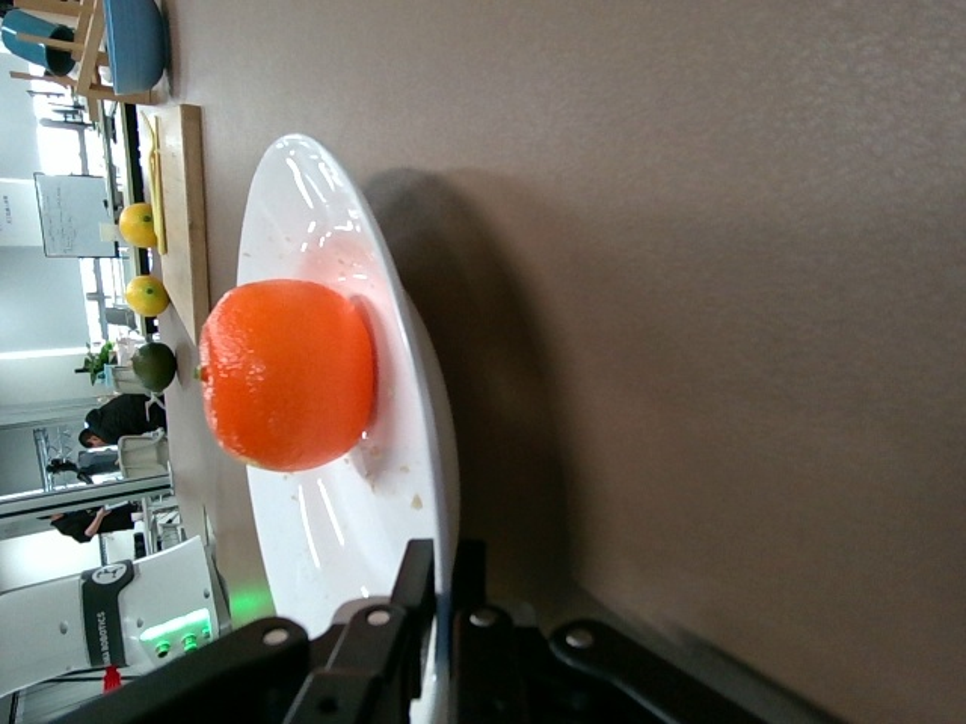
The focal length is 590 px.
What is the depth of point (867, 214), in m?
0.08
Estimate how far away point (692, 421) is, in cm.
10.9
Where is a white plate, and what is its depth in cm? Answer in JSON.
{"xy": [310, 198], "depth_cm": 21.1}
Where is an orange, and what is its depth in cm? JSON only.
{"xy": [290, 374], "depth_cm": 18.8}
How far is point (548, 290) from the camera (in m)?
0.14
